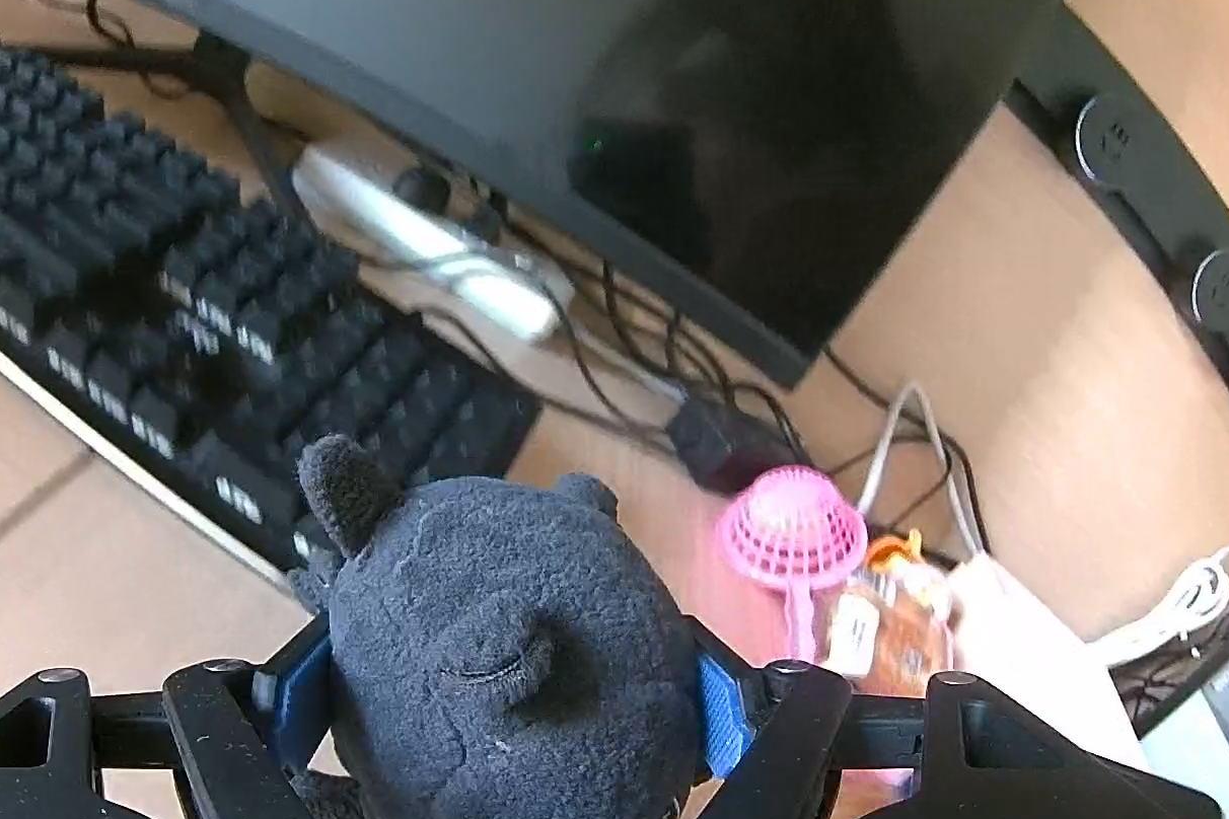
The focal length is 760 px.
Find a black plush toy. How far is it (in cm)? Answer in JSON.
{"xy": [502, 648], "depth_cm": 9.9}
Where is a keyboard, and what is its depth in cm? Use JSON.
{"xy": [117, 283], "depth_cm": 23.1}
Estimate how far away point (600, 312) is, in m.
0.482
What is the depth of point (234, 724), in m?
0.080
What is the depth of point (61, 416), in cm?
21.1
